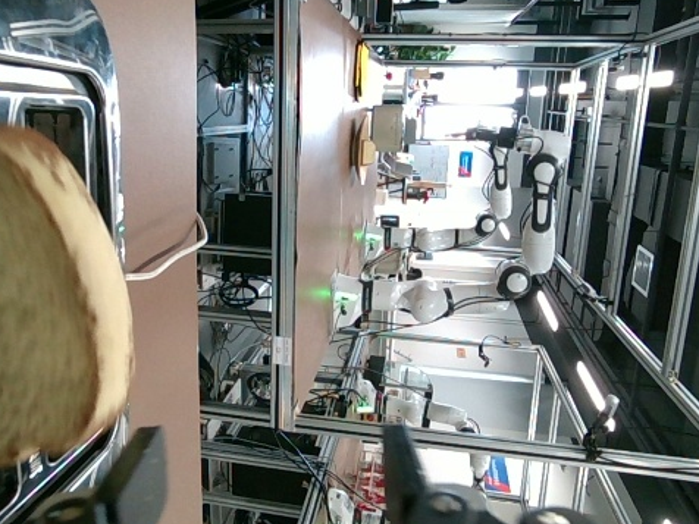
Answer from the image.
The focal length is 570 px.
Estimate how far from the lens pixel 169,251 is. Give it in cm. 70.1
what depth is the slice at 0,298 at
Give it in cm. 14.8
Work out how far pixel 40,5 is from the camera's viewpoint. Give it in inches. 7.2
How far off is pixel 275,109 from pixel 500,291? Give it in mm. 1094
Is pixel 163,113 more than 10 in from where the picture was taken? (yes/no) yes
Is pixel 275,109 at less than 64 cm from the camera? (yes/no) no
